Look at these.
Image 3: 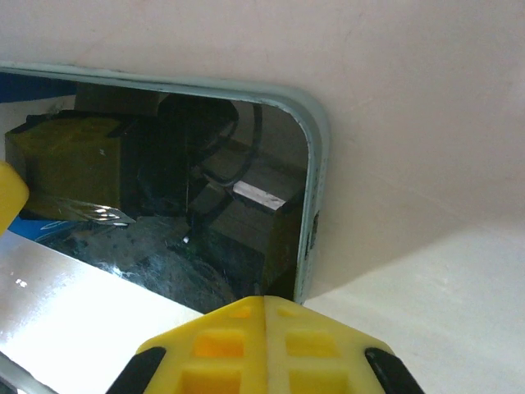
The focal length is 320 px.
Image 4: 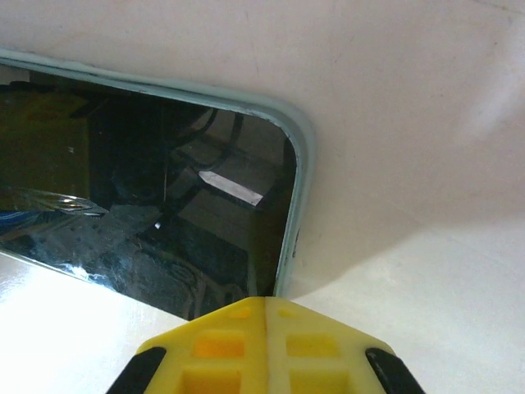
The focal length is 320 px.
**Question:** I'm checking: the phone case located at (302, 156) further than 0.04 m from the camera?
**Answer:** yes

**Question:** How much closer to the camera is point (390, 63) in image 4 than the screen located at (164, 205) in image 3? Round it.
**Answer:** 0.04 m

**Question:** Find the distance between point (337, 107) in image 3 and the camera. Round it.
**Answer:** 0.08 m

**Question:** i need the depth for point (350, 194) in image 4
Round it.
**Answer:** 0.08 m

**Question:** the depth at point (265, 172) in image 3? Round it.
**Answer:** 0.09 m

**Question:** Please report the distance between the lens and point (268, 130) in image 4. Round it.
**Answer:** 0.08 m

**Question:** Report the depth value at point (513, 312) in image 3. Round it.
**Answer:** 0.08 m

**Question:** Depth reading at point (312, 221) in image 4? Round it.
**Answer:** 0.09 m

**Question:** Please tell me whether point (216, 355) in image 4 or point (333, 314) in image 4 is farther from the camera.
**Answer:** point (333, 314) in image 4

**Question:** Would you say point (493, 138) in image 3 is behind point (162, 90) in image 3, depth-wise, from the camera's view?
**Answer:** no

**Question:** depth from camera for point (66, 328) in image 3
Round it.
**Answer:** 0.18 m

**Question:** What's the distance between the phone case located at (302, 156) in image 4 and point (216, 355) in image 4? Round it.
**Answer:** 0.05 m

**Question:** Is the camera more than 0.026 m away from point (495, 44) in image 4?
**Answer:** yes

